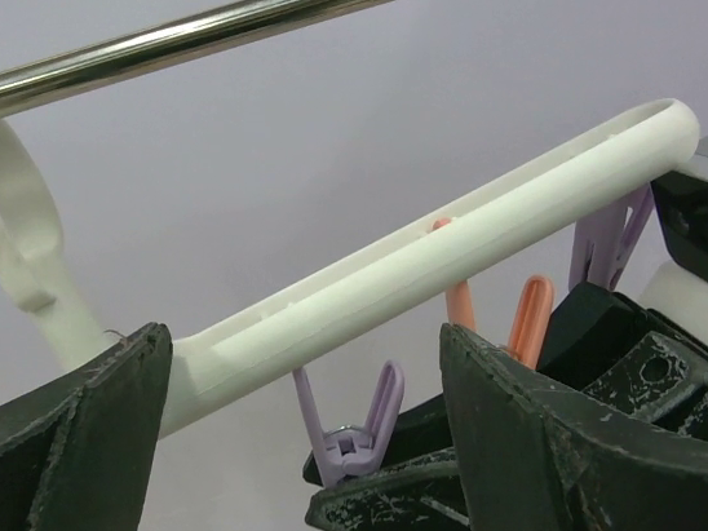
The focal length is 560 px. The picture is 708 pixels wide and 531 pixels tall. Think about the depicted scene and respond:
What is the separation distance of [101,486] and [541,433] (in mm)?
75

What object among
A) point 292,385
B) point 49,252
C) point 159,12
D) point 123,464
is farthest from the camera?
point 292,385

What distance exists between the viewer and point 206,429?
58.7 centimetres

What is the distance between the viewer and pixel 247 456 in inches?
23.99

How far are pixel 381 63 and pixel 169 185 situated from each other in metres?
0.21

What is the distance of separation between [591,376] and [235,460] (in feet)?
1.64

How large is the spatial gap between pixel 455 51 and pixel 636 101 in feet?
0.60

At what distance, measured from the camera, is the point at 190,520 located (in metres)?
0.62

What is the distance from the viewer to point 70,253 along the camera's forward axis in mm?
485

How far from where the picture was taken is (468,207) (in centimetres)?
16.0

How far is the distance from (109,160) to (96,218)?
0.06m

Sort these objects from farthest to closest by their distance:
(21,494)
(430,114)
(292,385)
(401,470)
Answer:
1. (292,385)
2. (430,114)
3. (401,470)
4. (21,494)

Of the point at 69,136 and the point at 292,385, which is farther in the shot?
the point at 292,385

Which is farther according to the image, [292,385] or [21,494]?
[292,385]

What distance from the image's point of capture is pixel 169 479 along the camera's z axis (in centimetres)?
60.0

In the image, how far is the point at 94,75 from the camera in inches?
5.15

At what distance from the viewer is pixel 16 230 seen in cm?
13.6

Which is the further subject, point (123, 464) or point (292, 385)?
point (292, 385)

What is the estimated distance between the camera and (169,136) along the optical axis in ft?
1.53

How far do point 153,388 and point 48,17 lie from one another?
16.05 inches

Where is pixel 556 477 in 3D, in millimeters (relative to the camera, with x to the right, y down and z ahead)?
(30, 31, 85)

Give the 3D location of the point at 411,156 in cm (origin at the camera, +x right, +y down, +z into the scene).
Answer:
(5.1, -9.9, 51.8)

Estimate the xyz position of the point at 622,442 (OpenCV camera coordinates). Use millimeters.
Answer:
(36, 24, 77)
